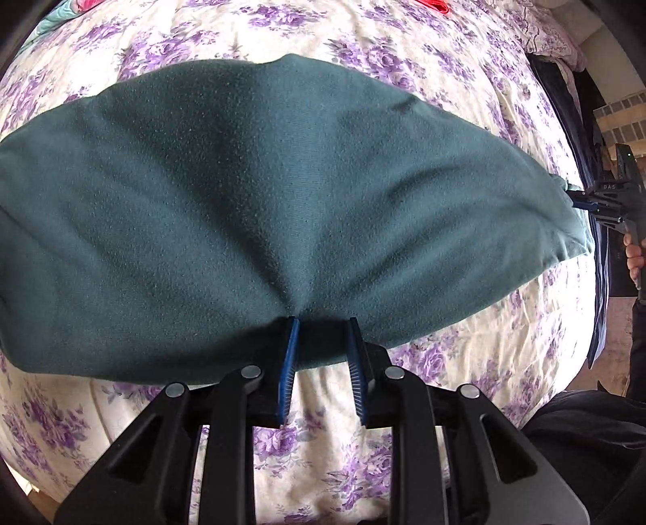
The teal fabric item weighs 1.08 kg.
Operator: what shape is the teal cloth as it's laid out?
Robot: long, tapering to the right
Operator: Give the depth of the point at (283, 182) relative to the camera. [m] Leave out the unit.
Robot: 0.099
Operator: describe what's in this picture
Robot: A black gripper is at the edge of a dark teal piece of fabric spread on a bed with a purple floral sheet, while a hand holds another black tool at the right.
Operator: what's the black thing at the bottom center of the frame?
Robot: a two-jaw gripper
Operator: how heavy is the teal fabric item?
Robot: It weighs 1.08 kg.
